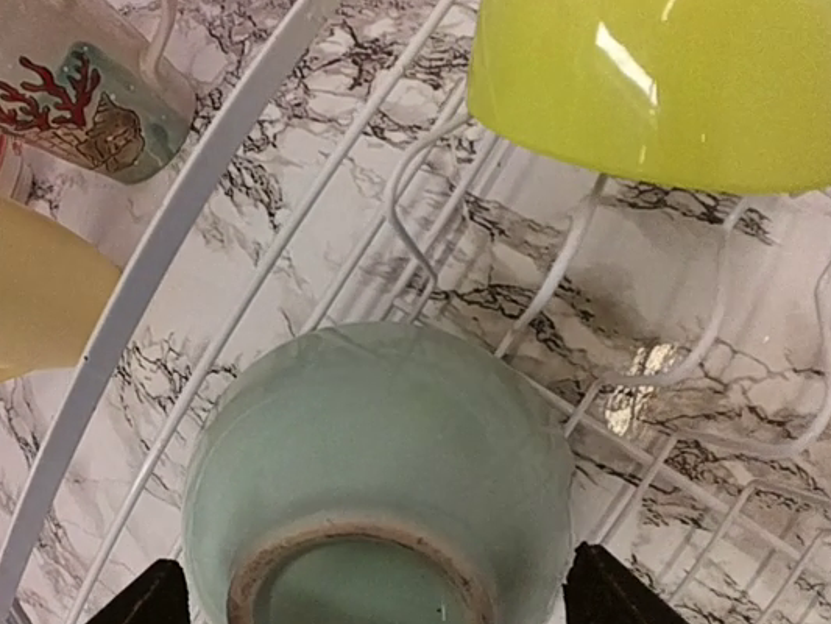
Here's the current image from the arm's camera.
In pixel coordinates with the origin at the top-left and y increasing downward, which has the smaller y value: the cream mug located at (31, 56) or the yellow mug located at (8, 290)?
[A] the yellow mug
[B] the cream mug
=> [B] the cream mug
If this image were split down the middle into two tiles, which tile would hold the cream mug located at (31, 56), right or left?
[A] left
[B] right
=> [A] left
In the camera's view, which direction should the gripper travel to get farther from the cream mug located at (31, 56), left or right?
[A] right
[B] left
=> [A] right
